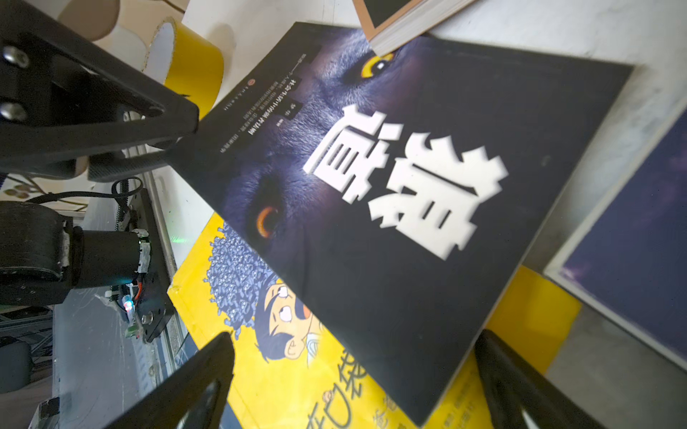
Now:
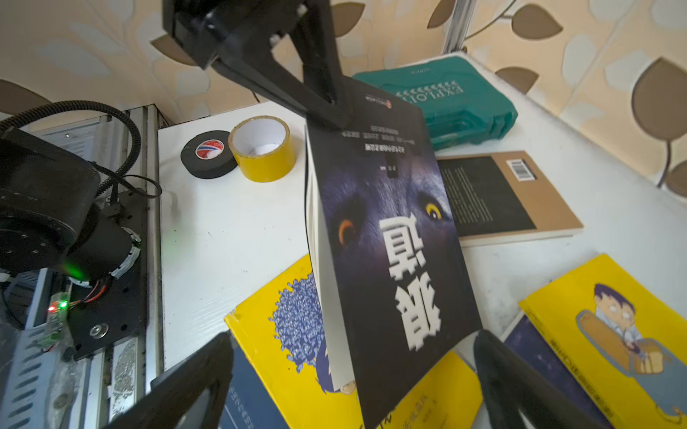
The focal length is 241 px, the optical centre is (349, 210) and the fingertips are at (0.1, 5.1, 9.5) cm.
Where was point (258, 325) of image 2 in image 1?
[194, 293]
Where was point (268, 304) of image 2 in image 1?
[202, 262]
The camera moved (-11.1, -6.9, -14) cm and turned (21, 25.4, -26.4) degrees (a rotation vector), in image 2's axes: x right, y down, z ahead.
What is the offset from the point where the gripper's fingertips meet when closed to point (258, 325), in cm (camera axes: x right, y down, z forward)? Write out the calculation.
Same point in image 1: (194, 293)
Lens distortion: small
With the camera's turn undone = (194, 293) rotated by (-21, -25.4, 26.4) degrees = (-208, 311)
Disparity in x = -208 - 258 = -466 px
Pixels from centre = -208 - 349 = -557 px
Depth = (focal length * move right - pixels from centre * move ahead) / disparity = (241 * (-11.1) - (-557) * (-14)) / (-466) = (-2675.1 - 7798) / (-466) = -10473.1 / (-466) = 22.5 cm
Right of the camera ~ -8.5 cm
Down from the camera ~ 10.1 cm
From the fingertips = (right, down, depth) - fingertips = (-8.5, 10.1, 22.5) - (0.1, 5.1, 9.5) = (-8.6, 5.0, 13.0) cm
Is that point where the fingertips would close? no
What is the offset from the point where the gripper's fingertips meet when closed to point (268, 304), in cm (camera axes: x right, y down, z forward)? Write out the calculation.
Same point in image 1: (202, 262)
Lens distortion: small
With the camera's turn undone = (202, 262) rotated by (-21, -25.4, 26.4) degrees = (-110, 259)
Disparity in x = -110 - 268 = -378 px
Pixels from centre = -110 - 349 = -459 px
Depth = (focal length * move right - pixels from centre * move ahead) / disparity = (241 * (-11.1) - (-459) * (-14)) / (-378) = (-2675.1 - 6426) / (-378) = -9101.1 / (-378) = 24.1 cm
Right of the camera ~ -8.1 cm
Down from the camera ~ 8.8 cm
From the fingertips = (right, down, depth) - fingertips = (-8.1, 8.8, 24.1) - (0.1, 5.1, 9.5) = (-8.2, 3.7, 14.6) cm
Is that point where the fingertips would close? no
